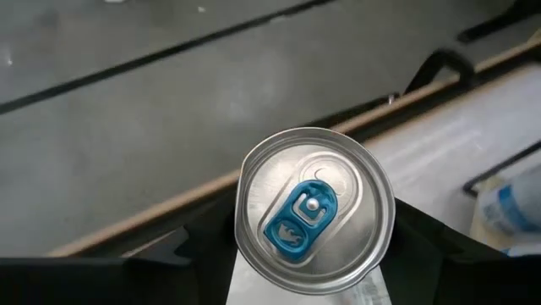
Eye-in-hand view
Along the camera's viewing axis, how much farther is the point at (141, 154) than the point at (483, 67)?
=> By about 0.86 meters.
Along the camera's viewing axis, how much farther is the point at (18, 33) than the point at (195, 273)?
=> By about 1.59 meters.
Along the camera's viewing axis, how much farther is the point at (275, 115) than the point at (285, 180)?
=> By about 1.30 meters.
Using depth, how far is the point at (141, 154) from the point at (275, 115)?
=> Best guess: 0.67 meters.
